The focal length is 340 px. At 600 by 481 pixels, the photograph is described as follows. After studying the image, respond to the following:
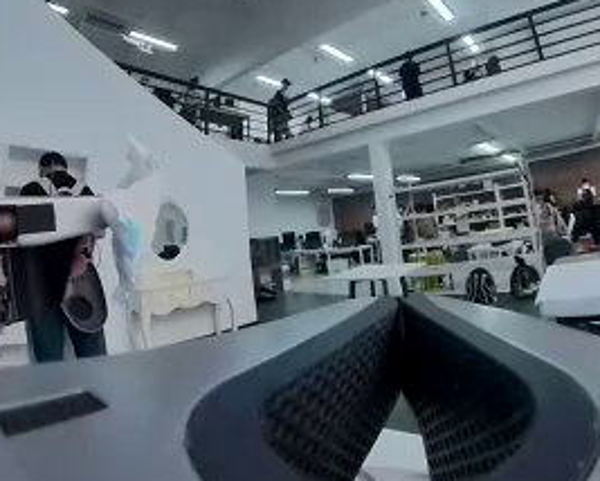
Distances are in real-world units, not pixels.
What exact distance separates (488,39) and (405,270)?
3374mm

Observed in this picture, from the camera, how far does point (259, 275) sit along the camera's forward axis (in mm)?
6810

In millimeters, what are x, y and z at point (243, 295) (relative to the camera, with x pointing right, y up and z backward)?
(-675, -664, -4374)

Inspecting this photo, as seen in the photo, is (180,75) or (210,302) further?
(180,75)

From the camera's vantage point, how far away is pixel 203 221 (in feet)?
13.340

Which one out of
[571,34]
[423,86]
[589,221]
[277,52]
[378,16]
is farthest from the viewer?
[277,52]

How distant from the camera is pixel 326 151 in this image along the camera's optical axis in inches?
221.88

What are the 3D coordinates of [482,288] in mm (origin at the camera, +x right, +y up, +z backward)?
(2016, -656, -3628)

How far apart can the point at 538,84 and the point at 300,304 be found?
4.723 m

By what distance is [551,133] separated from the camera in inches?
201.04

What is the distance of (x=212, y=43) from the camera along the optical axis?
7.446 metres

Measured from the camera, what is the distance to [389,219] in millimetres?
4775

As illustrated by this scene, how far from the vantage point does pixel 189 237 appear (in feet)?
12.748

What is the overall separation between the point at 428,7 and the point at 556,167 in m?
4.240

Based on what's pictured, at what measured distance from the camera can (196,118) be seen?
19.740 ft

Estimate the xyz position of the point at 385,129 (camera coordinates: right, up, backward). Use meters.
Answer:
(1.224, 1.616, -4.727)

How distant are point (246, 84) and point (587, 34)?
752.4 cm

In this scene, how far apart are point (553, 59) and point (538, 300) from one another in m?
3.411

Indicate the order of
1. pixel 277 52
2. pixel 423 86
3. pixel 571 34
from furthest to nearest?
pixel 277 52
pixel 423 86
pixel 571 34

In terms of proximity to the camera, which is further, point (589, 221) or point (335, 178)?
point (335, 178)

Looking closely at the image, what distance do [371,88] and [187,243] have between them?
3.700 meters

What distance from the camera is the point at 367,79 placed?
5200 millimetres
